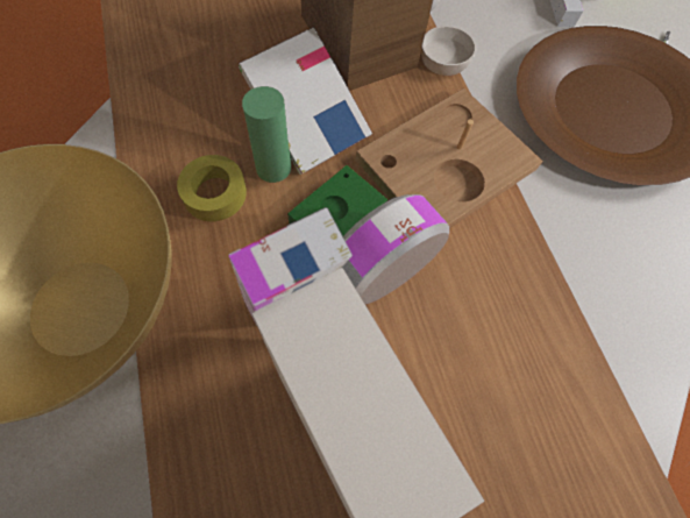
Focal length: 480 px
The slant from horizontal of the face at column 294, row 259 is 15°.
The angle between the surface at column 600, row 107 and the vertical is 90°.
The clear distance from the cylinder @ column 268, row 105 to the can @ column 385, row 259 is 99 millimetres.
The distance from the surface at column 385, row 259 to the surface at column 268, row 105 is 141 millimetres.
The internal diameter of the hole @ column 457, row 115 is 26 millimetres.
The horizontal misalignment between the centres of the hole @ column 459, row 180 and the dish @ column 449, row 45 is 149 millimetres.
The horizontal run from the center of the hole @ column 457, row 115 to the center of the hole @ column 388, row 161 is 81 millimetres.
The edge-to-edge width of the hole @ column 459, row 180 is 42 millimetres.
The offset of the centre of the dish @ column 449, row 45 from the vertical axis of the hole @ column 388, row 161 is 146 millimetres.
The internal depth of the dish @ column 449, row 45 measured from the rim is 12 millimetres.
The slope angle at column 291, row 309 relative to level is 0°.
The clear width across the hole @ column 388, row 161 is 14 millimetres.
